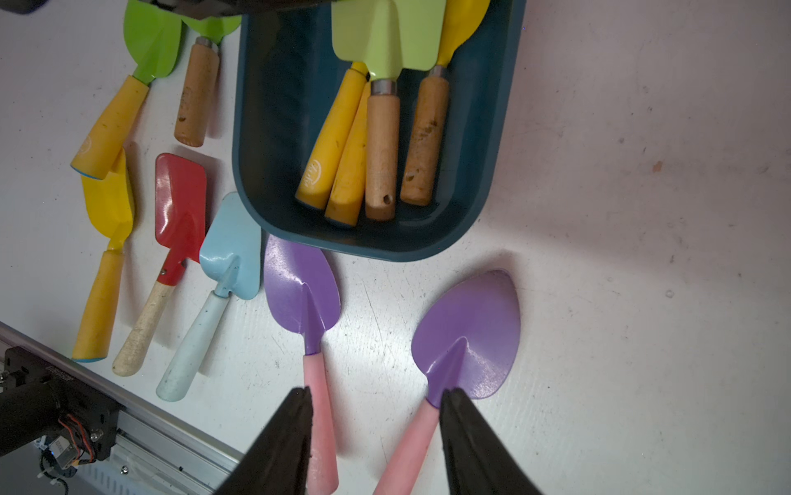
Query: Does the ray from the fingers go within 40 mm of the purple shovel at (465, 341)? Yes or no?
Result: no
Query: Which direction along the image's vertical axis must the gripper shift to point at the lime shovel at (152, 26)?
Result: up
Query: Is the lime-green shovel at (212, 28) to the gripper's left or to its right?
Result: left
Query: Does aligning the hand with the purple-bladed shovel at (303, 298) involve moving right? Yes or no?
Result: no
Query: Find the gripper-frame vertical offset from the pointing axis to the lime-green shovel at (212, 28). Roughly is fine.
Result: up: 142 mm
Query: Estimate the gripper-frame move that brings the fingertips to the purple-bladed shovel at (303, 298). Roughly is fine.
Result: left: 73 mm / down: 61 mm / forward: 141 mm
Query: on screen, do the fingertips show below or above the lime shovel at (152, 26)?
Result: below
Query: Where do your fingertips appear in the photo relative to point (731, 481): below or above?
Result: above
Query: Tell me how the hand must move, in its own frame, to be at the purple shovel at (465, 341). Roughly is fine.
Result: right: 62 mm / down: 68 mm / forward: 98 mm
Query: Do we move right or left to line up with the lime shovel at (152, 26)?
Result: left
